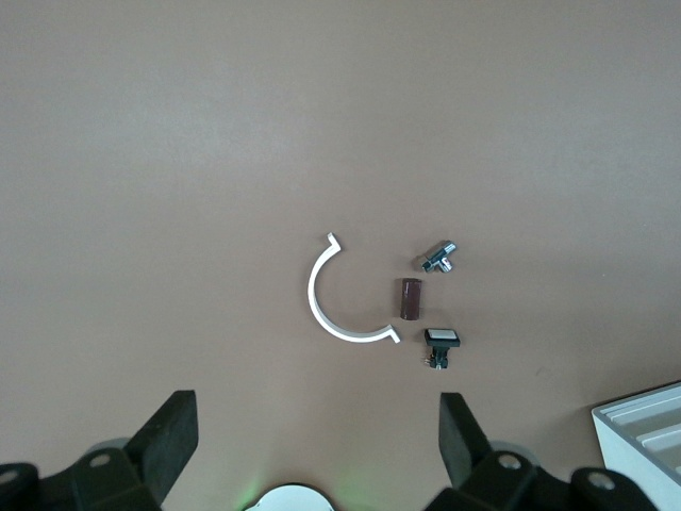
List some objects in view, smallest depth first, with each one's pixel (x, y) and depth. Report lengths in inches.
- white plastic tray: [640, 435]; 23.8 in
- dark brown cylinder: [411, 291]; 24.7 in
- white curved plastic piece: [348, 335]; 25.6 in

